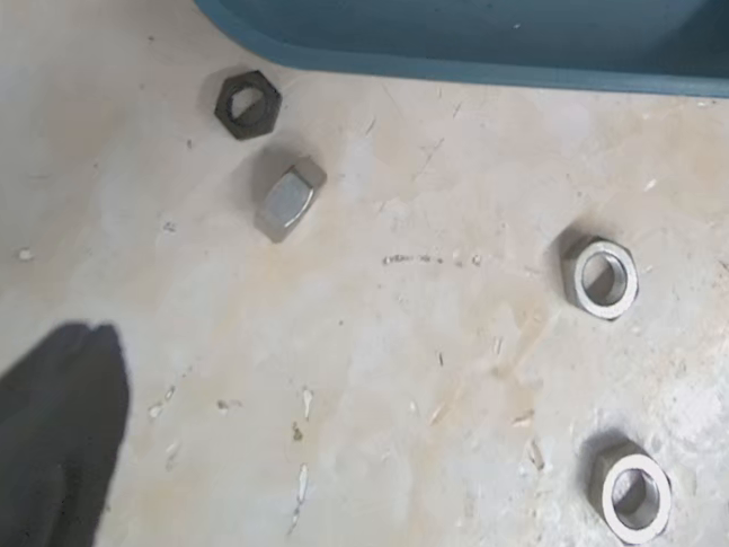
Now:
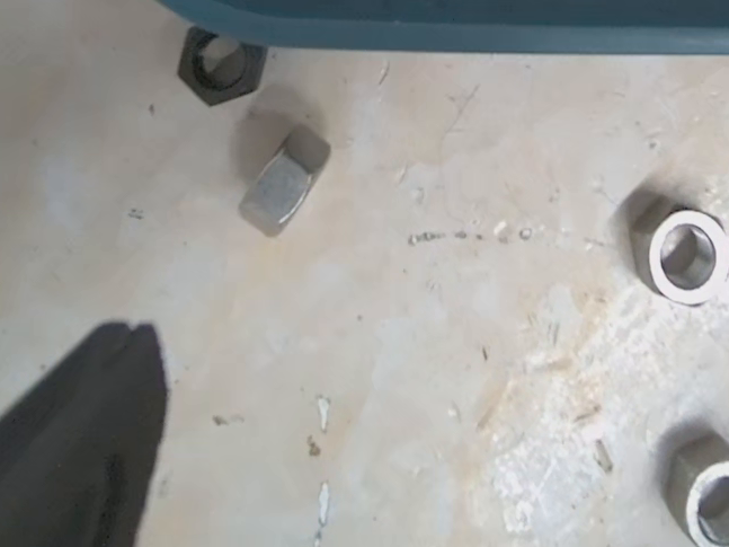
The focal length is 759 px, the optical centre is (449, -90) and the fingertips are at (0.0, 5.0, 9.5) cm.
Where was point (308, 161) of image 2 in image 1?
[310, 181]
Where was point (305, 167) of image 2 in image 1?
[308, 185]
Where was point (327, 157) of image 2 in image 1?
[323, 186]
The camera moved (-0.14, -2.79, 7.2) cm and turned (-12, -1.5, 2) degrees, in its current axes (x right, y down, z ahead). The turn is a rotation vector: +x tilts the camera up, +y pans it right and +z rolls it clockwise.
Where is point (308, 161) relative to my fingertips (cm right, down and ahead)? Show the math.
Match in image 1: (310, 181)
Lens distortion: small
With the camera's turn undone = (310, 181) rotated by (12, 1.5, -2) degrees = (343, 15)
Shift in y = 15 − 161 = -146 px
Pixels from centre = 15 − (-90) = 105 px
Depth = (focal length × move down − pixels from centre × move ahead) / shift = (759 × (-2.79) − 105 × 7.2) / (-146) = (-2117.61 − 756) / (-146) = -2873.61 / (-146) = 19.7 cm
Right of the camera ≈ -3.7 cm
Down from the camera ≈ 6.1 cm
From the fingertips = (right, down, depth) − fingertips = (-3.7, 6.1, 19.7) − (0.0, 5.0, 9.5) = (-3.7, 1.1, 10.2) cm
Would the fingertips close on that exact spot? no
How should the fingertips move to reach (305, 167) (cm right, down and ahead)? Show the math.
Match in image 1: (308, 185)
Lens distortion: small
With the camera's turn undone = (308, 185) rotated by (12, 1.5, -2) degrees = (342, 19)
Shift in y = 19 − 167 = -148 px
Pixels from centre = 19 − (-90) = 109 px
Depth = (focal length × move down − pixels from centre × move ahead) / shift = (759 × (-2.79) − 109 × 7.2) / (-148) = (-2117.61 − 784.8) / (-148) = -2902.41 / (-148) = 19.6 cm
Right of the camera ≈ -3.7 cm
Down from the camera ≈ 6.2 cm
From the fingertips = (right, down, depth) − fingertips = (-3.7, 6.2, 19.6) − (0.0, 5.0, 9.5) = (-3.7, 1.2, 10.1) cm
Would the fingertips close on that exact spot? no
